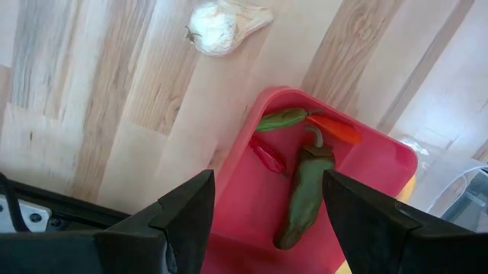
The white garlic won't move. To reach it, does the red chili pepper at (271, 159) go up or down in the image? Up
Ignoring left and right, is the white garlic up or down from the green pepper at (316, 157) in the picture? Up
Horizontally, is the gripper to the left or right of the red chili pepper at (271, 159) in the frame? Left
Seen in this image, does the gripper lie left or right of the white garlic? Right
